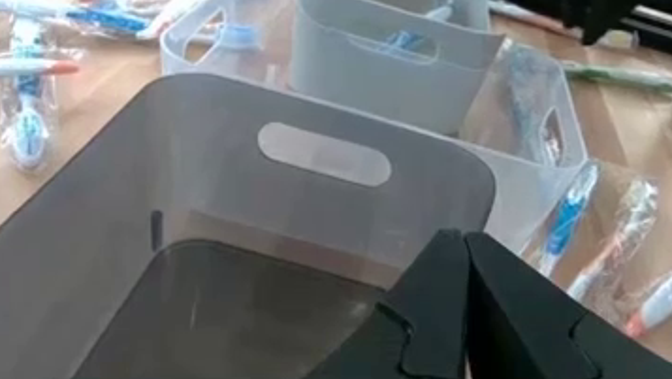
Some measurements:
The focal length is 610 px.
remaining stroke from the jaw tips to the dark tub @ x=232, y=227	182 millimeters
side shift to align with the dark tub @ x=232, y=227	left: 98 millimeters
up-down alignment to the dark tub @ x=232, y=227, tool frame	down: 80 millimeters
